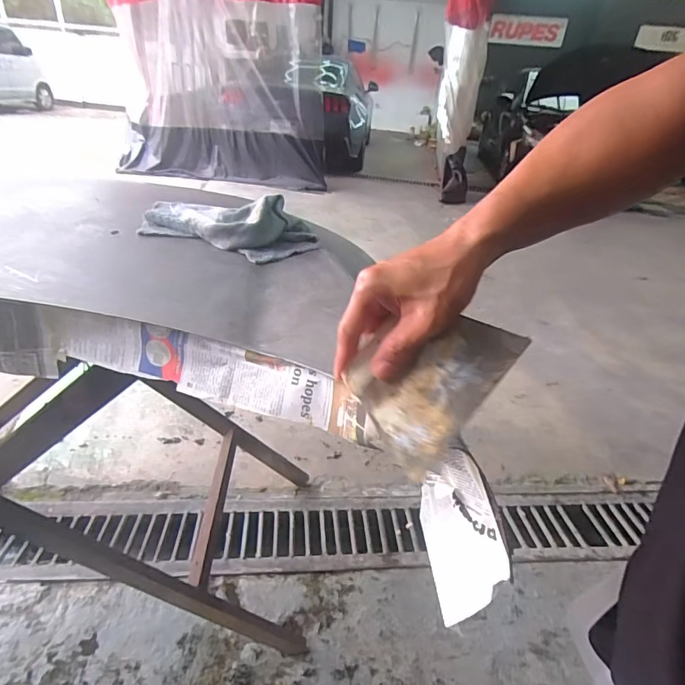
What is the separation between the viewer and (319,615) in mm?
1135

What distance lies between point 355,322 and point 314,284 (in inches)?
11.84

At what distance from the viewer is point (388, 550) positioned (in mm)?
1341

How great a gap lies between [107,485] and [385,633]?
96.7cm

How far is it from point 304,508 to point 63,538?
0.731 m

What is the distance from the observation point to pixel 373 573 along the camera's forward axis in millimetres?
1236

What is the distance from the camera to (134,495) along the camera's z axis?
4.633 feet

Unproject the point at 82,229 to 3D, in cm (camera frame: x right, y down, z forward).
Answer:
(-41.3, -17.9, 70.4)

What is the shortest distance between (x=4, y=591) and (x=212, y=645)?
0.558 meters

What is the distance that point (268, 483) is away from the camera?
58.63 inches

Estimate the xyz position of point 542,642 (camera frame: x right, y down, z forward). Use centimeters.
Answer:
(50.7, 76.1, 112.4)

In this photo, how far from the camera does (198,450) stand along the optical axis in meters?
1.572

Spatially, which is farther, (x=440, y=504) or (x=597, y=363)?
(x=597, y=363)

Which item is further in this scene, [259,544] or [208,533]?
[259,544]

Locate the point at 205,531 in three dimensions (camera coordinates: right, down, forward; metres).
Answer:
(-0.330, 0.456, 1.065)

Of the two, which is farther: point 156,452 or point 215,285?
point 156,452

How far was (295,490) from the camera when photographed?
58.01 inches

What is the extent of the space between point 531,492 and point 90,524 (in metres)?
1.445

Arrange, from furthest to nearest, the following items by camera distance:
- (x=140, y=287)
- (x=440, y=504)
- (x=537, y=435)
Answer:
1. (x=537, y=435)
2. (x=140, y=287)
3. (x=440, y=504)

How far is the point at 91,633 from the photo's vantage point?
1.056 m

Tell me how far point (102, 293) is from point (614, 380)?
232.5cm

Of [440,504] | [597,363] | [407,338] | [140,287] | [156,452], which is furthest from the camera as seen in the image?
[597,363]

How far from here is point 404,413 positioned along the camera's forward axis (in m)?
0.349
